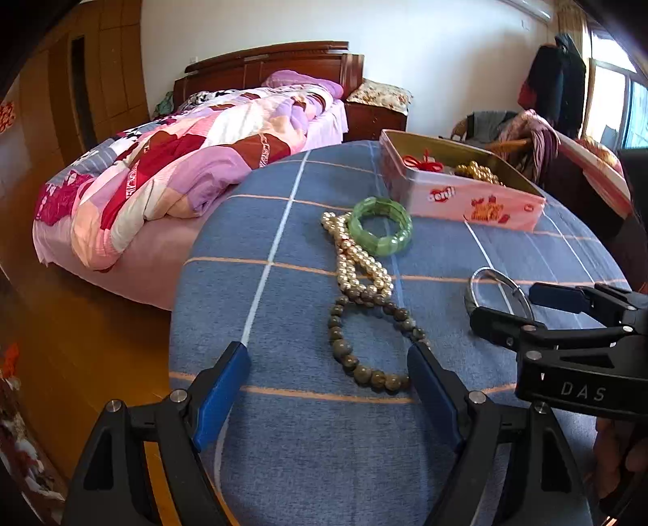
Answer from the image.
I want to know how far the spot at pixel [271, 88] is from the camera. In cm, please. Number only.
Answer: 153.2
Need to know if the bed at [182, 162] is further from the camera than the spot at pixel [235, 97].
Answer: no
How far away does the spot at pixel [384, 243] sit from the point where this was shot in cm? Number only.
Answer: 17.7
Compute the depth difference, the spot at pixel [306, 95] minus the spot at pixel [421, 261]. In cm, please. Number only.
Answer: 99.2
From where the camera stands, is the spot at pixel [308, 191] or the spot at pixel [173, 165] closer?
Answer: spot at pixel [308, 191]
